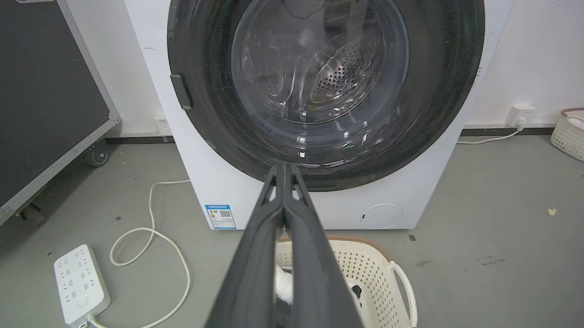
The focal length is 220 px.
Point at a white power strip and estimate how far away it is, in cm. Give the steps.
Location: (84, 295)
Edges: (59, 295), (102, 279)
Size in the image = √((102 − 59)² + (295 − 279)²) = 46 px
Physical size ≈ 11.1 cm
Depth = focal length × physical size / size in the image = 220 × 11.1 / 46 = 53.1 cm
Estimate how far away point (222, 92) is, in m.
0.41
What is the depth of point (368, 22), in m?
0.37
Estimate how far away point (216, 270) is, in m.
0.60
